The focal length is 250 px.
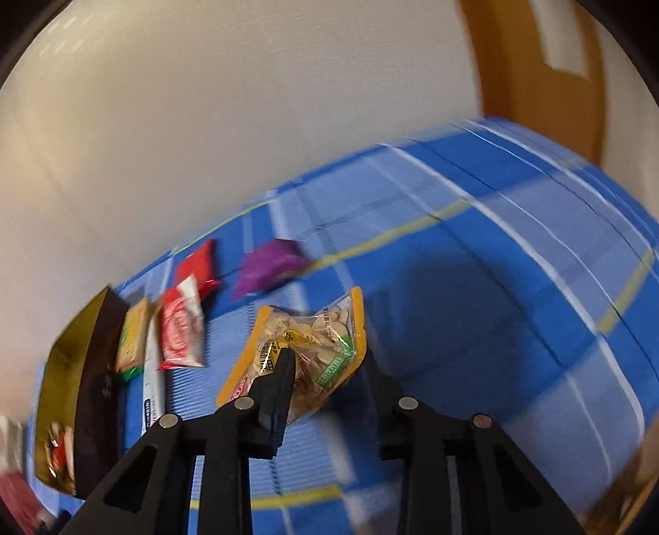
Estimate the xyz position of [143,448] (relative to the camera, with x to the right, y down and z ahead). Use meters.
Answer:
(-0.055, 0.049, 0.050)

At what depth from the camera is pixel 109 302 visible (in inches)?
9.19

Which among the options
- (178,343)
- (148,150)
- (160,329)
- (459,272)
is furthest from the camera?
(148,150)

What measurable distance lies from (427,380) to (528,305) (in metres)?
0.08

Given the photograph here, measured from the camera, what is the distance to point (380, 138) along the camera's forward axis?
35.7 cm

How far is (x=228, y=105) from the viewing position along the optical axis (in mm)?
263

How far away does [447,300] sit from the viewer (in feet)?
0.48

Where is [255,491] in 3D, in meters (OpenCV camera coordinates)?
(-0.040, 0.121, 0.109)

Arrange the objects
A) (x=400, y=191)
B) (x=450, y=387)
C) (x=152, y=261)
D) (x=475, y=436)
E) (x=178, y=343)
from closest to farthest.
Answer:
(x=475, y=436)
(x=450, y=387)
(x=178, y=343)
(x=400, y=191)
(x=152, y=261)

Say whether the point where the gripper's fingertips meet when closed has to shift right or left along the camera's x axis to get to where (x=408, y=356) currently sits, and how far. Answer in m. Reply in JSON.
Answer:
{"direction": "right", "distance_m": 0.047}

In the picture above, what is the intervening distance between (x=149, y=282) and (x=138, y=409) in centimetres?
19.4

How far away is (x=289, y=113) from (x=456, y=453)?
0.39 m

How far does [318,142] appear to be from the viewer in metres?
0.34

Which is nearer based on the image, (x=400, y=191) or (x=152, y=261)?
(x=400, y=191)

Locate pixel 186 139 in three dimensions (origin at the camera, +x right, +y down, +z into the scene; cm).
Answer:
(-19.4, -20.8, 27.4)

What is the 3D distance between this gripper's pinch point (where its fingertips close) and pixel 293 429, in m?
0.05

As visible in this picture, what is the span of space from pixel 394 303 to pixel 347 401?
6.9 centimetres

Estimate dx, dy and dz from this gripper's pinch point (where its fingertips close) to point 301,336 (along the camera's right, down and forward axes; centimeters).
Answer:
(-1.3, -1.0, 0.3)

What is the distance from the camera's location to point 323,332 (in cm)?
13.0

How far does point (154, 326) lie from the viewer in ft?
0.68

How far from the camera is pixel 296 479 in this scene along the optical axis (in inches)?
4.31

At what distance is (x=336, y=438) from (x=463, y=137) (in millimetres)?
381

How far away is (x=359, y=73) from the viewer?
27.3cm

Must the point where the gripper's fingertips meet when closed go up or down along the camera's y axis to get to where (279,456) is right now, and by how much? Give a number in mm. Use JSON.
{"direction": "down", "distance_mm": 61}

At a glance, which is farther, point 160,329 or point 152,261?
point 152,261

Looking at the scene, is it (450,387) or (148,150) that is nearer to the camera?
(450,387)
